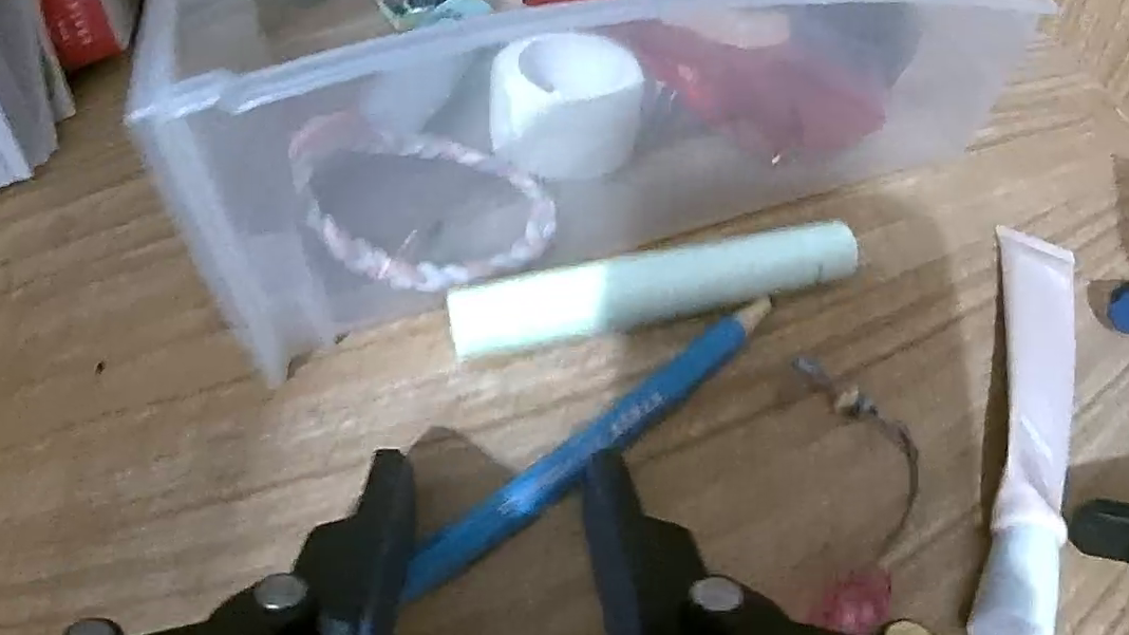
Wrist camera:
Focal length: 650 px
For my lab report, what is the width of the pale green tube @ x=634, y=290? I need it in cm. 1.6 centimetres
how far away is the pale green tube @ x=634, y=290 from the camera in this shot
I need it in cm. 14.3 centimetres
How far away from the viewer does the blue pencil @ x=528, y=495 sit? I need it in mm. 124 millimetres
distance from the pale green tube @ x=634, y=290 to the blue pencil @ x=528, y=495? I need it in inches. 2.0 inches
